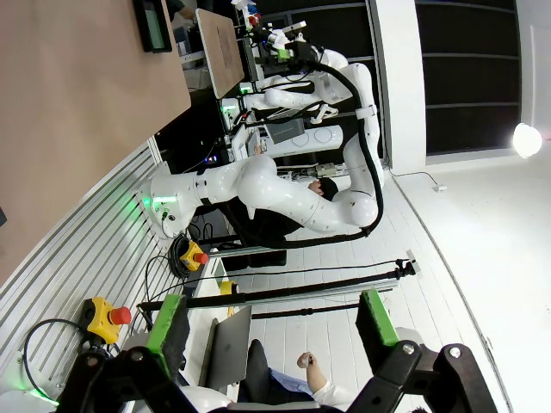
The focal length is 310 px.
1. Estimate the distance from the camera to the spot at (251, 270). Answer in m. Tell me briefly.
Maybe 3.30 metres.
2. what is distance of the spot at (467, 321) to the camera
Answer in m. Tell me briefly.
2.43 metres.
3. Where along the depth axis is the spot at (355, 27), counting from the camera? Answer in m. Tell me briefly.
About 4.09 metres.
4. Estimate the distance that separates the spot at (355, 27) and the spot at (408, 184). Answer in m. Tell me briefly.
About 2.61 metres, straight-line.
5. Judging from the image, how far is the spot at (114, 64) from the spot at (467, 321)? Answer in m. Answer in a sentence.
I get 3.17 metres.
